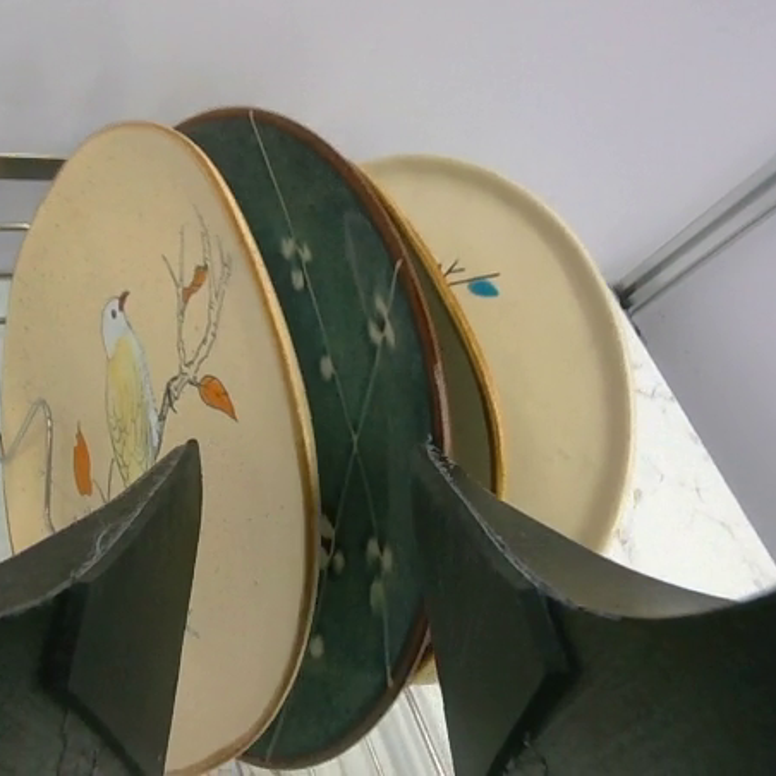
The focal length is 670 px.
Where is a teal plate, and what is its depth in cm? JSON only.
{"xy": [339, 265], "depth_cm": 17.2}
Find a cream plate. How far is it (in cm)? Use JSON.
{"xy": [533, 294], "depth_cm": 23.5}
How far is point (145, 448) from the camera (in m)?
0.203
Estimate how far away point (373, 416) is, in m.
0.163
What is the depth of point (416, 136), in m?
0.372
